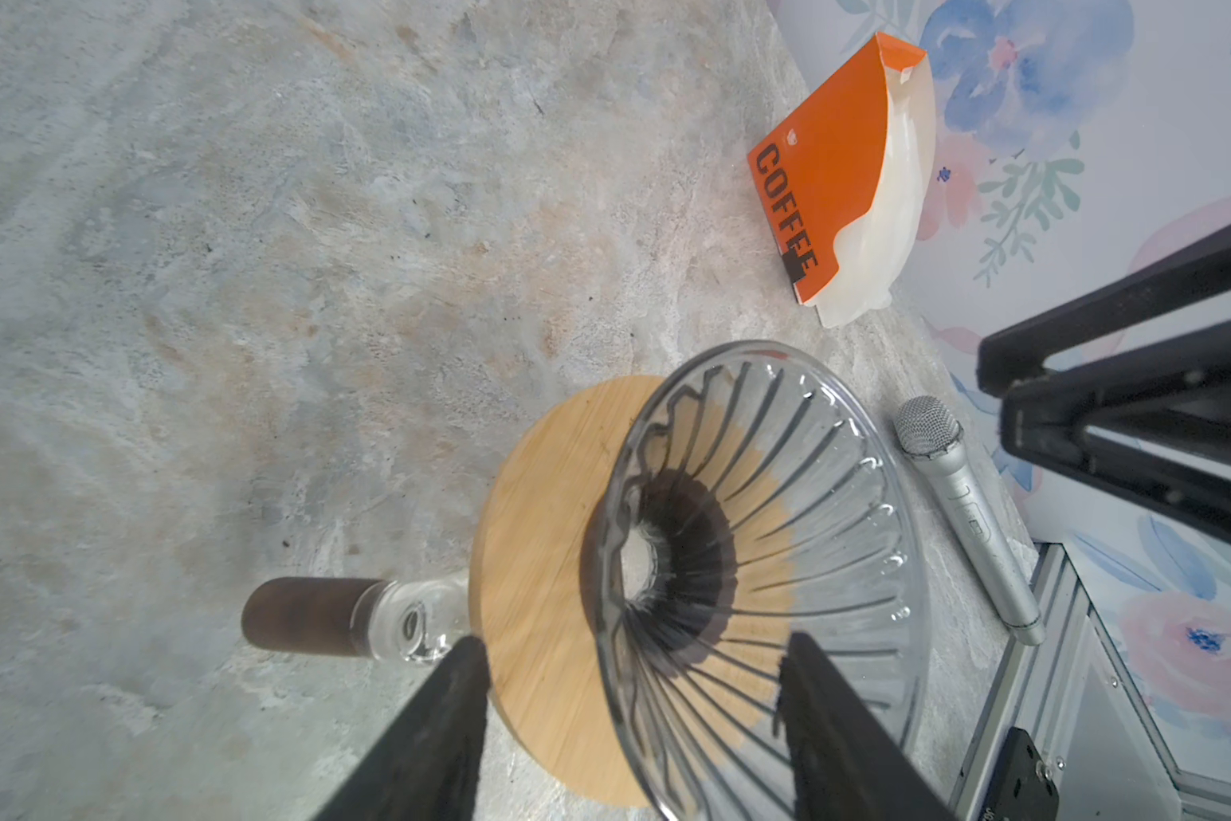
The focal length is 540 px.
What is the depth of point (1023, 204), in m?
0.483
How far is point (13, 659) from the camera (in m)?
0.176
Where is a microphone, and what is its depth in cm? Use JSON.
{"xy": [927, 427], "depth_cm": 43.7}
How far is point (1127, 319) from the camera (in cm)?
13.4
